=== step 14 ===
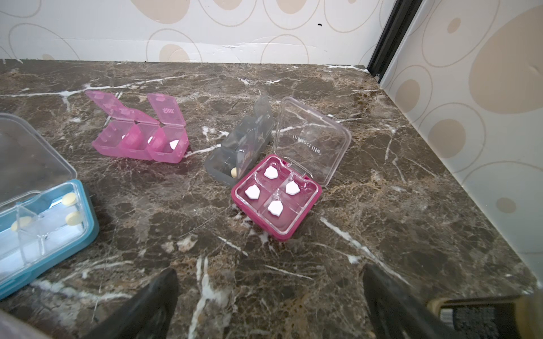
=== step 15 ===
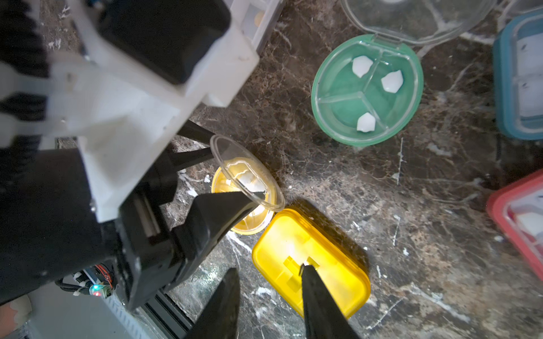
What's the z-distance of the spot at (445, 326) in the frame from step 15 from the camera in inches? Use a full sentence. From the lens, the spot at (445, 326) in the frame from step 15 is about 5.9 in away.
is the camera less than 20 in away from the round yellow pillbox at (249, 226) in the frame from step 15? yep
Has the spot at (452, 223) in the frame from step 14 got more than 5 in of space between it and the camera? yep
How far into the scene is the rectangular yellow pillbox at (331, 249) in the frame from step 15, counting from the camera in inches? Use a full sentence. The rectangular yellow pillbox at (331, 249) in the frame from step 15 is at a depth of 6.5 in.
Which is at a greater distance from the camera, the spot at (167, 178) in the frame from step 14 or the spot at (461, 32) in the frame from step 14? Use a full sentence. As for the spot at (167, 178) in the frame from step 14 and the spot at (461, 32) in the frame from step 14, the farther away is the spot at (461, 32) in the frame from step 14.
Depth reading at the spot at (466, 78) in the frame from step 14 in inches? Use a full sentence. In camera coordinates, the spot at (466, 78) in the frame from step 14 has a depth of 10.7 in.
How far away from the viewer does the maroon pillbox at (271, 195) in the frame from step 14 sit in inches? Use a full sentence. Looking through the camera, the maroon pillbox at (271, 195) in the frame from step 14 is about 7.3 in away.
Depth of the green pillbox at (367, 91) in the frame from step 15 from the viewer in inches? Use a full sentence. The distance between the lens and the green pillbox at (367, 91) in the frame from step 15 is 5.9 in.
